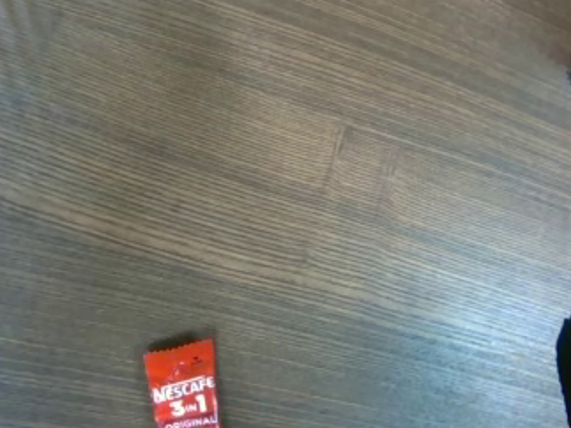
to get to the slim red stick packet at (x=179, y=366), which way does the gripper go and how far on each axis
Give it in centimeters. Round it.
Approximately 5 centimeters to the left, 16 centimeters down and 13 centimeters forward.
